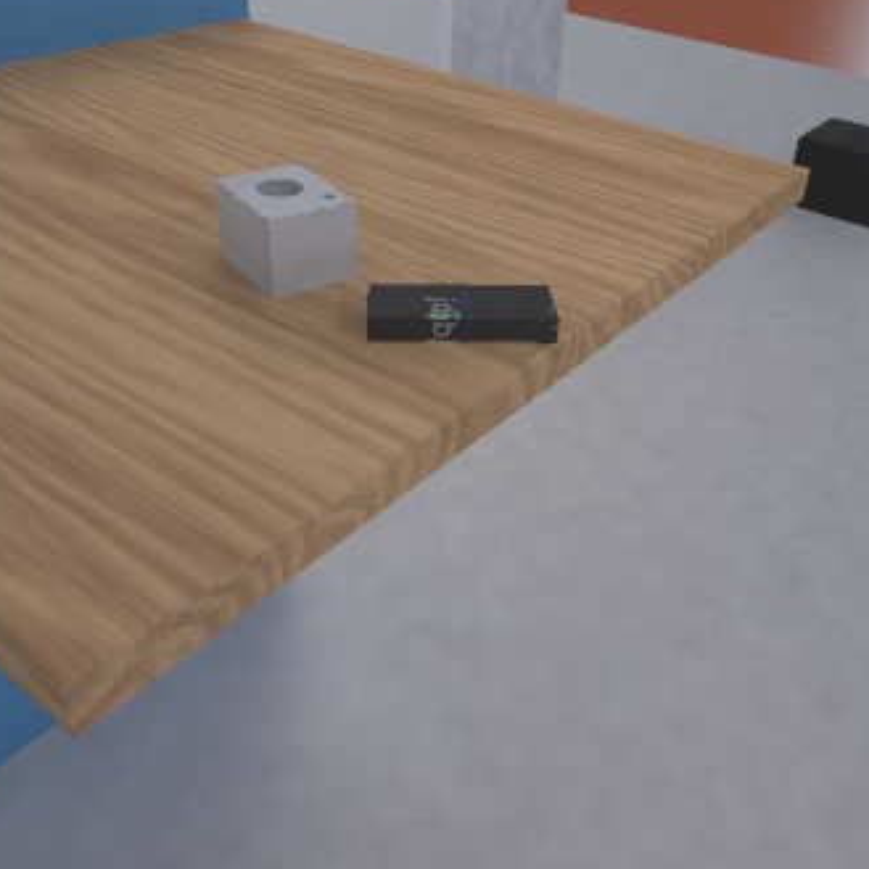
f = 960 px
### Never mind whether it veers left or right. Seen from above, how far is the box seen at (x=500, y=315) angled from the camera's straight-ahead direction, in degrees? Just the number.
86

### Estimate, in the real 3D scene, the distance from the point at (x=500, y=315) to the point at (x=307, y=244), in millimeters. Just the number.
127

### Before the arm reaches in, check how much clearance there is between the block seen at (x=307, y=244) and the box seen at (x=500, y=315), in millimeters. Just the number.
37

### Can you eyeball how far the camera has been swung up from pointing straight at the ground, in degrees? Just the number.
54

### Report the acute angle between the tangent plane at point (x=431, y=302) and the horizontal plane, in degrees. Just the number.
0

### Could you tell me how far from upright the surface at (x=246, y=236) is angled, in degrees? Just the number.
0

